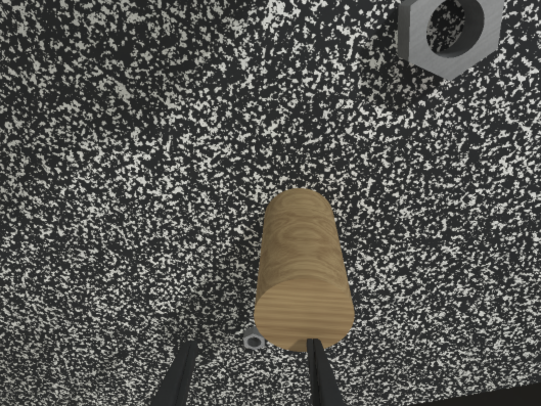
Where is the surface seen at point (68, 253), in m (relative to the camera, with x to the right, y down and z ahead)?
(-0.115, 0.029, 0.211)

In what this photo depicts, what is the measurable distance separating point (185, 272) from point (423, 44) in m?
0.164

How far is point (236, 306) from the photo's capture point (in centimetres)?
22.5

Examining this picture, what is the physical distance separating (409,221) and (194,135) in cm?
11.7

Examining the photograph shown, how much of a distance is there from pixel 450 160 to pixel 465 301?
94 millimetres

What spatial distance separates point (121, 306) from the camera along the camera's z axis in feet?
0.751

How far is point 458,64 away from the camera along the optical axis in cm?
14.1

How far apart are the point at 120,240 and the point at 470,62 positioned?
0.612ft

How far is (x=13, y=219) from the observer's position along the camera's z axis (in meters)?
0.202

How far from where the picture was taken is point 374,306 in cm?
22.1

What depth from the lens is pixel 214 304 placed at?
22.5cm

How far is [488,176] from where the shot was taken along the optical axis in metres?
0.179

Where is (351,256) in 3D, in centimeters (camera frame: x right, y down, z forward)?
(4.5, 3.0, 20.4)

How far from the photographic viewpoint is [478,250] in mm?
199
